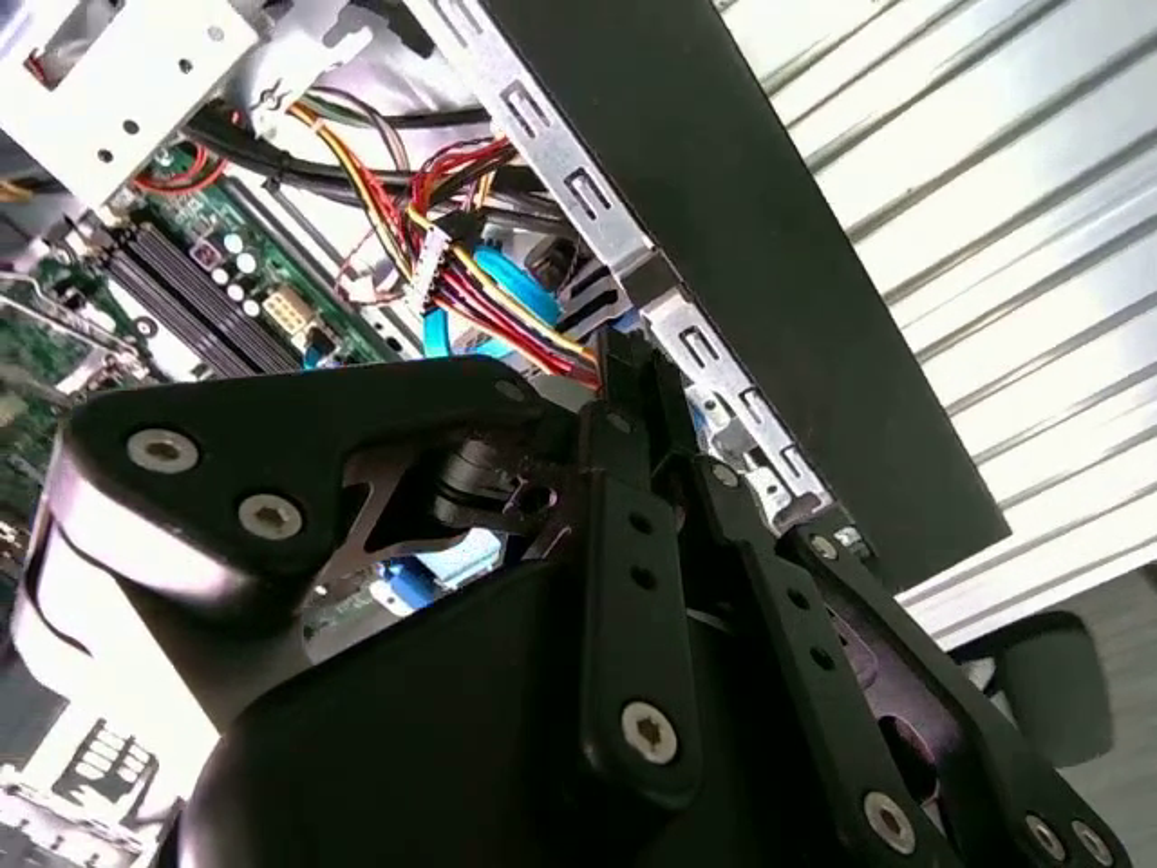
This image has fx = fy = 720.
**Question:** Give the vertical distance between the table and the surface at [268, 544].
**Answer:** 27.8 cm

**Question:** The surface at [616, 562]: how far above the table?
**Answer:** 26.8 cm

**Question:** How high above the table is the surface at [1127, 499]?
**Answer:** 0.0 cm

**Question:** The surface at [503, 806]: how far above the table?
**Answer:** 29.6 cm

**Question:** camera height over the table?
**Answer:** 33.2 cm

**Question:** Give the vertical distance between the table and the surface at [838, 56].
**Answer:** 0.0 cm

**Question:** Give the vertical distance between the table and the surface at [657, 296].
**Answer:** 16.6 cm

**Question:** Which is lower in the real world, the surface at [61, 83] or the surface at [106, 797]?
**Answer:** the surface at [106, 797]

